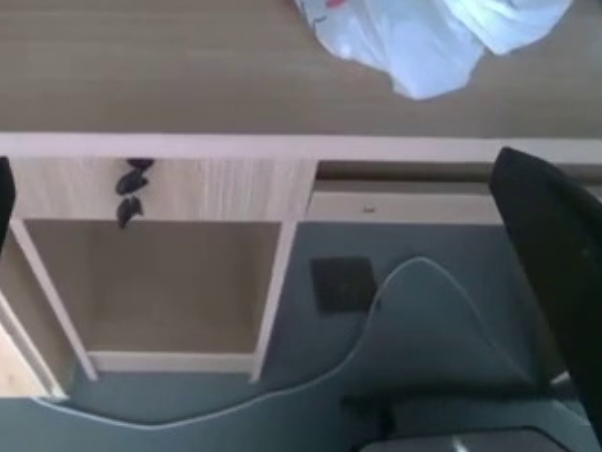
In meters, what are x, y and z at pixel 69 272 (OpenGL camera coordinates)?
(-0.302, -0.062, -0.790)

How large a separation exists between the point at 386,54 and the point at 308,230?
78.3cm

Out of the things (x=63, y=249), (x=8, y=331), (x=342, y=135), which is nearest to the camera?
(x=342, y=135)

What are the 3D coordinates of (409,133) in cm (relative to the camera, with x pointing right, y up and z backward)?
(7.4, 6.5, -47.0)

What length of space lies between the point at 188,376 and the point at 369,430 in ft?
0.980

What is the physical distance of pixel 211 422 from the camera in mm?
1011

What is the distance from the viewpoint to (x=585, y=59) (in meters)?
0.539

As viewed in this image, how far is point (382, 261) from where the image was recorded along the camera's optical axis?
1212mm

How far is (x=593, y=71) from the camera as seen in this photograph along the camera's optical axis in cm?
53.1

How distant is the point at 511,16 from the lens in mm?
423

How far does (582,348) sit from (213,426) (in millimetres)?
965

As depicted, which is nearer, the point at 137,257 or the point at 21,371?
the point at 21,371

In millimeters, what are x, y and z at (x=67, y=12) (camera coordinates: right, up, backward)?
(-192, 175, -492)

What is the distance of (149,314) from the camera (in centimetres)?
98.0

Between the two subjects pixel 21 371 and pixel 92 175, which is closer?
pixel 92 175

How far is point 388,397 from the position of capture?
3.531 ft

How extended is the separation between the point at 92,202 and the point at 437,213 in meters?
0.304

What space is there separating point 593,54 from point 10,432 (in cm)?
92.3

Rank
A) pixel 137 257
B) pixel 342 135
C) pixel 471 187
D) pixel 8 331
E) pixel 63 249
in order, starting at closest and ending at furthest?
pixel 342 135
pixel 471 187
pixel 8 331
pixel 63 249
pixel 137 257

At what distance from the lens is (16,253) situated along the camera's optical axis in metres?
0.664

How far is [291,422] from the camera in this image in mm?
1031

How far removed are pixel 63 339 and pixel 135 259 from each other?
0.584ft

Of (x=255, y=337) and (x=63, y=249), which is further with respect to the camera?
(x=255, y=337)
